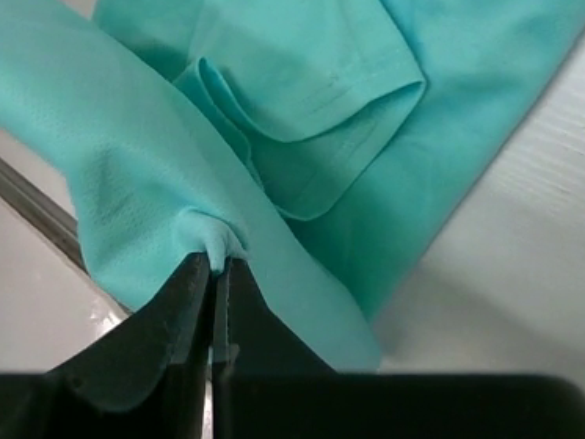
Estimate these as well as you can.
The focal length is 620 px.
Which of point (116, 334) and point (529, 116) is the camera farther from? Tell me briefly. -> Checking point (116, 334) against point (529, 116), the farther from the camera turns out to be point (529, 116).
Is the distance from the camera to point (358, 113) greater than the distance to point (198, 19)? Yes or no? -> no
Please tell me the depth of point (419, 319) as seen from the camera. [m] Tell me briefly. -> The z-distance from the camera to point (419, 319) is 0.264 meters.
How far away does point (383, 268) sit from the point where this was shot, in m? Tell me briefly. -> The camera is separated from point (383, 268) by 0.269 meters.
